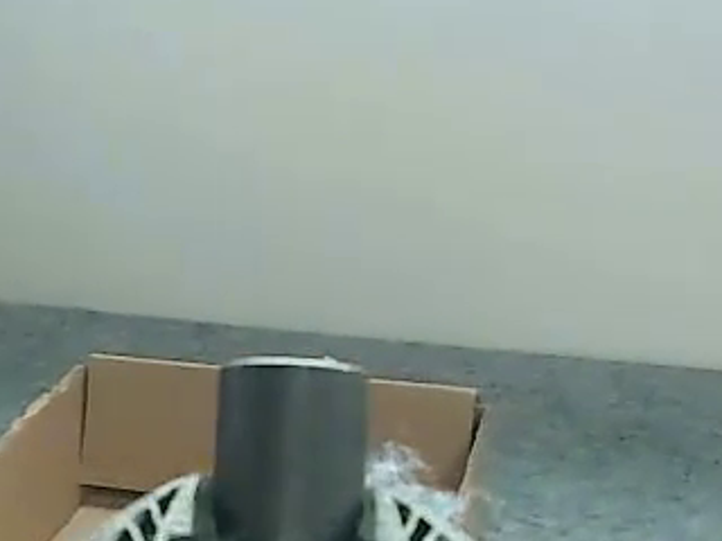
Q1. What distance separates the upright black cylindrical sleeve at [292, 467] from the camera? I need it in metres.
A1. Around 0.11 m.

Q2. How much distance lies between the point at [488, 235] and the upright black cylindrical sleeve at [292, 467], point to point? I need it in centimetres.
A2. Roughly 37 cm.

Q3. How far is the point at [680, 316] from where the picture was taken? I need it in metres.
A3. Estimated at 0.46 m.

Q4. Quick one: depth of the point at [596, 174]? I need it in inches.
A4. 18 in, roughly.

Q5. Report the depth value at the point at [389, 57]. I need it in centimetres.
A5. I'd estimate 45 cm.

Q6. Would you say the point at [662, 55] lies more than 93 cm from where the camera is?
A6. No

